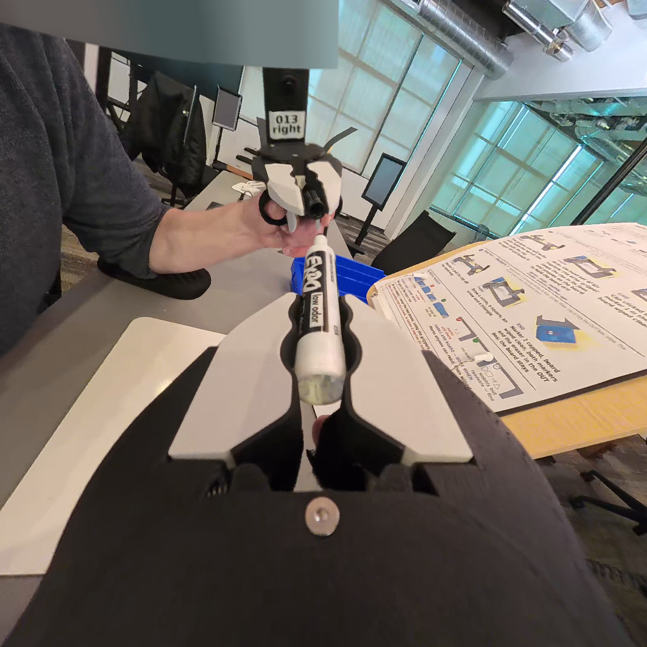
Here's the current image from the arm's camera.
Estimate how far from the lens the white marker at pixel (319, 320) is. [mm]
106 millimeters.
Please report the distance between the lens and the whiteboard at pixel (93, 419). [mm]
314 millimeters.
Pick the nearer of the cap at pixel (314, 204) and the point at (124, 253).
The cap at pixel (314, 204).
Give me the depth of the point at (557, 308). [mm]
319 millimeters.
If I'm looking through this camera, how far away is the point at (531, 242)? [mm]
429 millimeters.
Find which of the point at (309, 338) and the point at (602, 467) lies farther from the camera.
The point at (602, 467).
